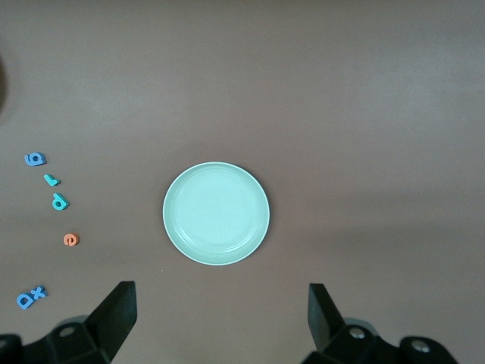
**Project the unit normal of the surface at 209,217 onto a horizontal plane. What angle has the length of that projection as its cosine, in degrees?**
89

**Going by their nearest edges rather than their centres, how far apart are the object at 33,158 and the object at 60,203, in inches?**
2.3

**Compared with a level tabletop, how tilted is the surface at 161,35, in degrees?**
0

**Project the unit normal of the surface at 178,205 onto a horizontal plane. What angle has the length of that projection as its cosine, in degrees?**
69

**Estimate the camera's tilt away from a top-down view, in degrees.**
9

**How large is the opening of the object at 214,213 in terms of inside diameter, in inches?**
7.4

